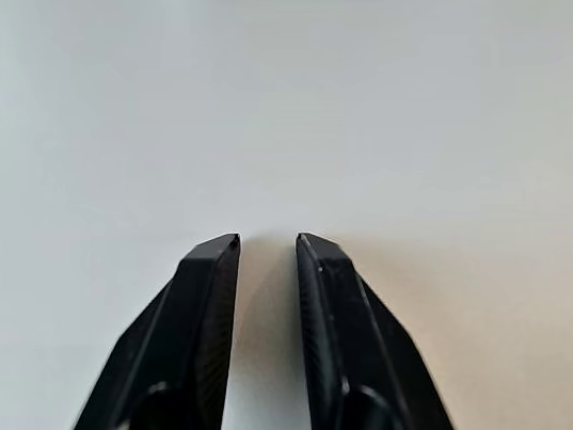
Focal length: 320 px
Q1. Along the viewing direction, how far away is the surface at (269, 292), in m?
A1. around 0.096 m

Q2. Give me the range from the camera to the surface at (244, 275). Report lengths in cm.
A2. around 9.9 cm

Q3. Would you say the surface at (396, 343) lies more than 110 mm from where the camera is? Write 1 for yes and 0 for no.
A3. 0

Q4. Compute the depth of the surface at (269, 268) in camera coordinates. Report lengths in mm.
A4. around 100 mm

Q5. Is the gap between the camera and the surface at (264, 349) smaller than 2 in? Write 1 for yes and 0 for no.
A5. 0

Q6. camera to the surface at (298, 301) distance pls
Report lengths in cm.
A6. around 9.5 cm

